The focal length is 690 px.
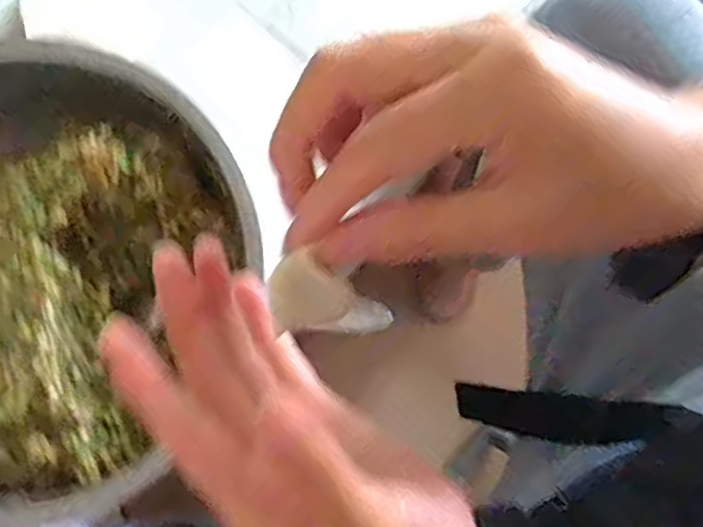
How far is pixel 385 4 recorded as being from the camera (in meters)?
0.497

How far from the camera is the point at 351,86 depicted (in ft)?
0.674

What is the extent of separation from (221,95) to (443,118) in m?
0.299

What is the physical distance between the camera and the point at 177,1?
0.476 meters

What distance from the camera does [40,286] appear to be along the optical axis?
1.208 feet

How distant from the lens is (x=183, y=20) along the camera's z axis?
47.4 centimetres

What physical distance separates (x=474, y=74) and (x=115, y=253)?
0.269 meters

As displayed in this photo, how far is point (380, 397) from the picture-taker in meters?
0.857

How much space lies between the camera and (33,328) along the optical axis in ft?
1.180

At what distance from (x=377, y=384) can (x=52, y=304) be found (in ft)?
1.777

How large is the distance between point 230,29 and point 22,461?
31.1cm

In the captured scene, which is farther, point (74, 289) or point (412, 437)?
point (412, 437)

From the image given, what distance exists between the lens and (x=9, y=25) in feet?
1.504

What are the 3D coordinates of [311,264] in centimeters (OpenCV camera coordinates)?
(-1.4, 0.1, 21.3)

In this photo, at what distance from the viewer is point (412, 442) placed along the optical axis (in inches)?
33.25

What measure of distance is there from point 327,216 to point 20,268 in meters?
0.241

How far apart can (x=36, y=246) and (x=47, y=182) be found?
1.47 inches

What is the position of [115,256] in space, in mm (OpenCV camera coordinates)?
(-140, -3, 393)

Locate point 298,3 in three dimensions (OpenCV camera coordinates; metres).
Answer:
(-0.041, -0.181, 0.493)
